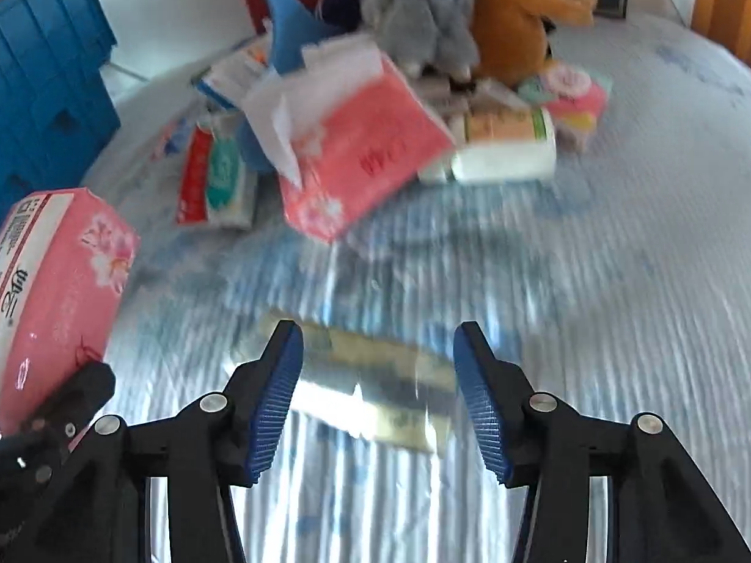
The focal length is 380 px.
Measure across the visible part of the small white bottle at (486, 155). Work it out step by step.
True size ≈ 5.1 cm
Edges: (485, 112), (488, 183)
Size in the image = √((488 - 485)² + (183 - 112)²) = 71 px
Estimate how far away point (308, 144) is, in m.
0.23
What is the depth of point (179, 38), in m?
0.59
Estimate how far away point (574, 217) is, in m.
0.25
